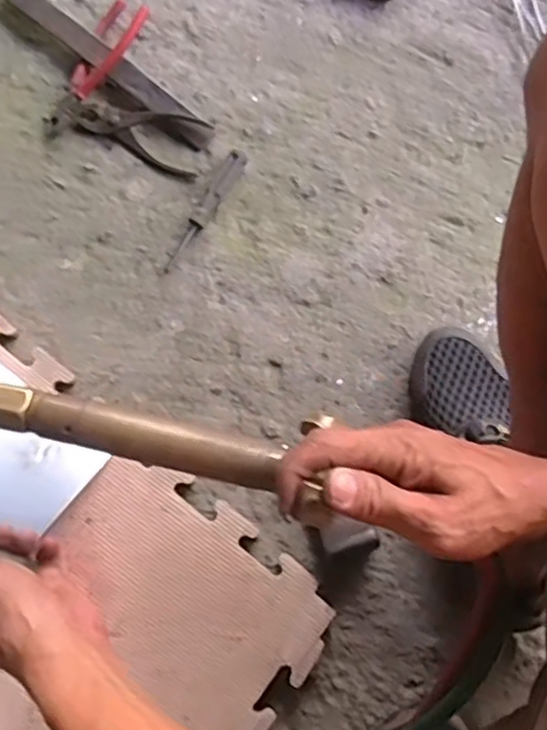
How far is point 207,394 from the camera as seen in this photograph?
708mm

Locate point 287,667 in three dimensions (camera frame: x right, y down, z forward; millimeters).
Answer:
(13, 271, 627)

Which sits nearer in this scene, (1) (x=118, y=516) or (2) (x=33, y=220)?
(1) (x=118, y=516)

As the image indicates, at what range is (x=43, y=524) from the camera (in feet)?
2.157

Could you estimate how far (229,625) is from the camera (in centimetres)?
63.2

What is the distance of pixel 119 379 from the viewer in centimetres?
71.6

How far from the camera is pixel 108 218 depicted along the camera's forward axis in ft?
2.479

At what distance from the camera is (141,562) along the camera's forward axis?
0.650m

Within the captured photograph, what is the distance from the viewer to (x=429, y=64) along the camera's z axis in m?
0.764

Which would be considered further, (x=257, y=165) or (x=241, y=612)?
(x=257, y=165)

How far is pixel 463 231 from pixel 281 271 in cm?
19.7

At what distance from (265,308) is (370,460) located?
0.386 m

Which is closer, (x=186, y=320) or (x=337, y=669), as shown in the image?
(x=337, y=669)

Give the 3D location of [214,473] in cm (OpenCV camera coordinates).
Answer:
(-3.2, 6.1, 39.2)

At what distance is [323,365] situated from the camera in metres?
0.707

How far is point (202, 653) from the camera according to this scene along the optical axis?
62.7 cm

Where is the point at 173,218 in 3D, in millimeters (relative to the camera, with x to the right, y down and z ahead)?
(-106, -156, 751)

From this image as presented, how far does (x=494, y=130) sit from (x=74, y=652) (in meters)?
0.648

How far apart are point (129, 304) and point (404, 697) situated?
0.466 metres

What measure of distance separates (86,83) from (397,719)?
71.5 cm

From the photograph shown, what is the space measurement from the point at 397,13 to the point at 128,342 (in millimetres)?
475
